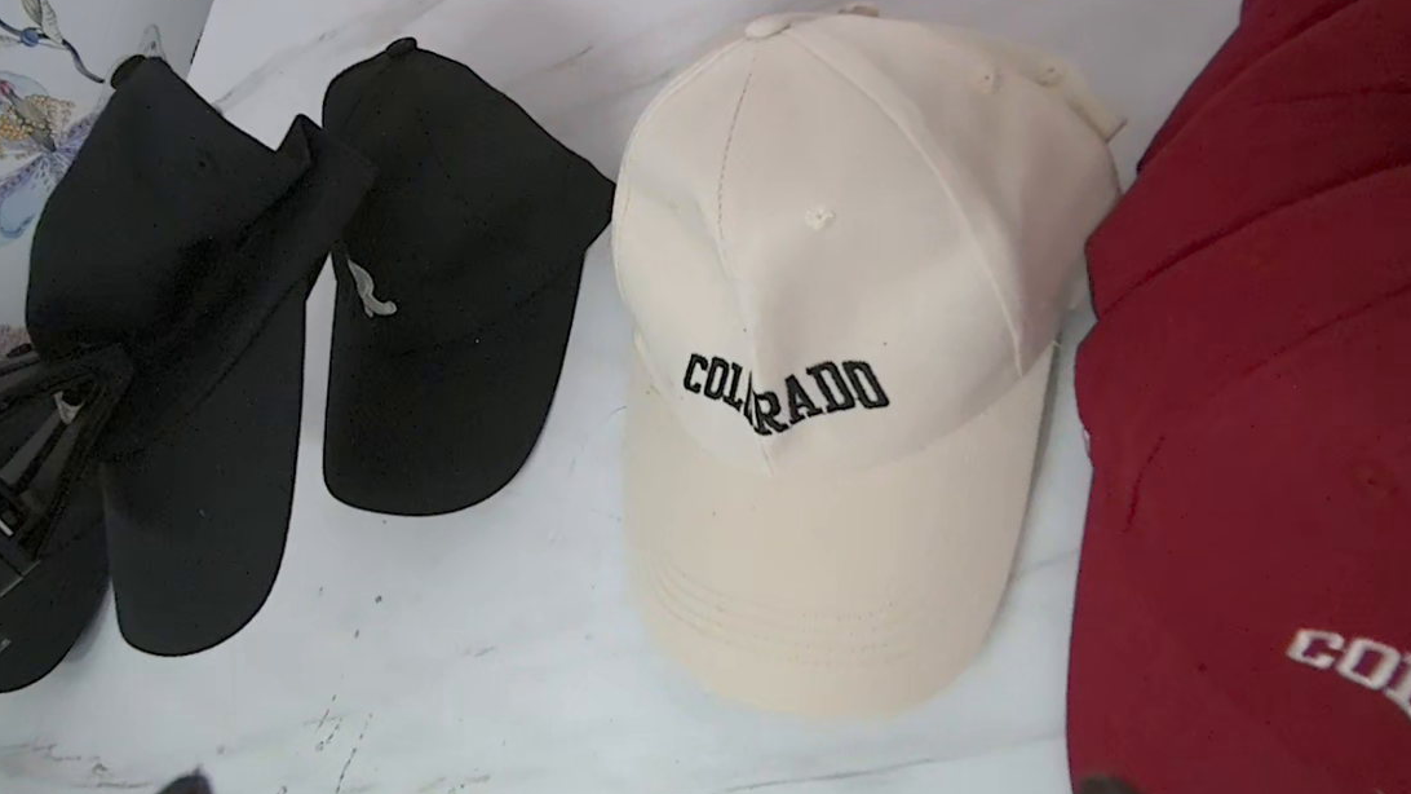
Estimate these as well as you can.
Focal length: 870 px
[request] Does nudging the cream cap @ [828, 299] on its right side, as the camera sees it, move it farther or closer, relative to the black cap @ [182, 241]?
A. closer
B. farther
[reply] A
[request] To have a horizontal scan of the image reach the cream cap @ [828, 299] only after the black cap @ [182, 241], should it begin at the right or left edge?
A. right
B. left
[reply] B
